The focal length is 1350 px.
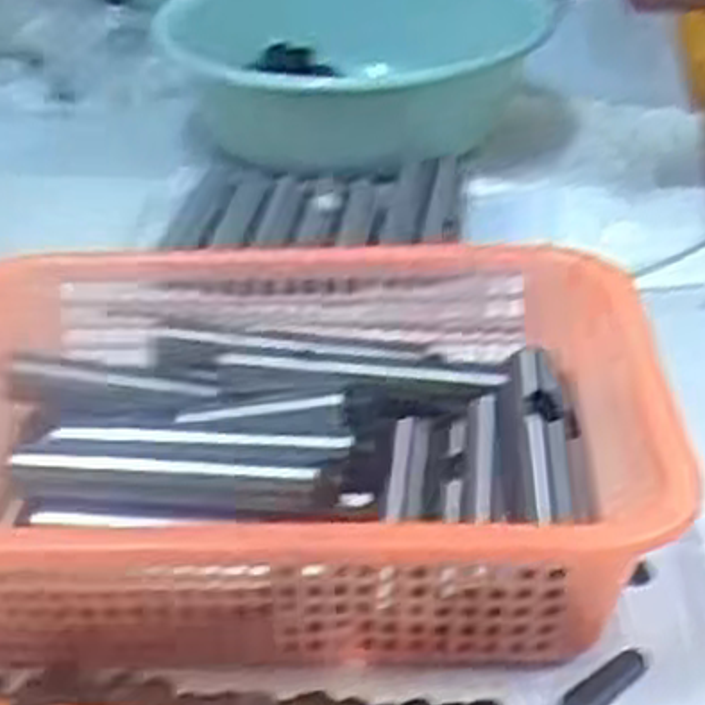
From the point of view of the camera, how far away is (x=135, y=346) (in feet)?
2.300

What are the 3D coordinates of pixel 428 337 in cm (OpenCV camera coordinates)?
(3.9, -0.7, 71.8)

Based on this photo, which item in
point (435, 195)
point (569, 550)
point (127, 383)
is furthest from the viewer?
point (435, 195)

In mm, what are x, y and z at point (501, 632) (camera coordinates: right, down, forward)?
(61, 115, 550)

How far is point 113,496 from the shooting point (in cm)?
60.9

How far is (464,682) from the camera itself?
0.554m

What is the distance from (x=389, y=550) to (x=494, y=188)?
512 mm

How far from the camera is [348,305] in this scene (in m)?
0.717

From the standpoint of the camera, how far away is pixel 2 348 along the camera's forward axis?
26.77 inches

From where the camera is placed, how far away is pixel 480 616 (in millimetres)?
544

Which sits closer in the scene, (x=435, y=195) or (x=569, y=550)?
(x=569, y=550)

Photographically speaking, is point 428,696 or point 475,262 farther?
point 475,262

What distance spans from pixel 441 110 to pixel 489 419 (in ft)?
1.565

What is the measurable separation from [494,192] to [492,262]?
27.2cm

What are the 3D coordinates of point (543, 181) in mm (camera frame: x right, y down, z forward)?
(138, -122, 1017)

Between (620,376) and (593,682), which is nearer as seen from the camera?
(593,682)

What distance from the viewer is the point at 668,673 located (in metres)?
0.565

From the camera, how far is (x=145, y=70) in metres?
1.171

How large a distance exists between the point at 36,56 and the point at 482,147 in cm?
41.5

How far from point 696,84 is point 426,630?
0.790 meters

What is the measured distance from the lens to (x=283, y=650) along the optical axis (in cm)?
56.3

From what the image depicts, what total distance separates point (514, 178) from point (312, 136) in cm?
14.9

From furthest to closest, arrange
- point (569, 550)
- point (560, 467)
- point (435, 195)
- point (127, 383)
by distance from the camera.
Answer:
1. point (435, 195)
2. point (127, 383)
3. point (560, 467)
4. point (569, 550)
